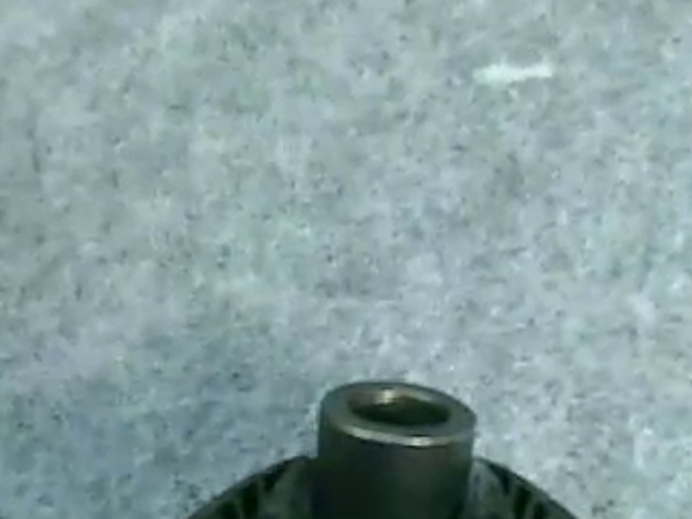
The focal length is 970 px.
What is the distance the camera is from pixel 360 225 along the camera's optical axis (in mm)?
161

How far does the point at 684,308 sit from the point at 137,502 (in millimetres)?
95

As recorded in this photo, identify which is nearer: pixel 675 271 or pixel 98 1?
pixel 675 271

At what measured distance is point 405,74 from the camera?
161 mm

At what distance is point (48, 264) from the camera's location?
170 millimetres

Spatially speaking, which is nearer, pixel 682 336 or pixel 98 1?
pixel 682 336

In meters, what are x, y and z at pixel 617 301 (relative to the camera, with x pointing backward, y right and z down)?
(-0.152, 0.043, 0.007)

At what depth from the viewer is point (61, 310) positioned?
169 millimetres

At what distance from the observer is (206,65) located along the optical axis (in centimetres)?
16.8

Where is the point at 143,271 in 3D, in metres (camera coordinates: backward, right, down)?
(-0.167, -0.034, 0.002)

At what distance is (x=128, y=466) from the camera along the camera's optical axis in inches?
6.48

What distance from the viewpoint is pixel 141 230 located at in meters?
0.168

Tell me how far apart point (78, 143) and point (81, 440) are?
1.96 inches

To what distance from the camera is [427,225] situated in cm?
15.9

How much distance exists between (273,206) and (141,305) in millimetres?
28

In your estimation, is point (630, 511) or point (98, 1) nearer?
point (630, 511)

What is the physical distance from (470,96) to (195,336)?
0.197 feet

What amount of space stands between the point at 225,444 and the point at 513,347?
0.050 m

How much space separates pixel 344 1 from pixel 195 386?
6.8 cm

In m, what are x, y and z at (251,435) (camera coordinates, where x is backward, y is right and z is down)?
(-0.161, -0.015, 0.029)

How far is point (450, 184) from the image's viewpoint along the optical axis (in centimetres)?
15.9
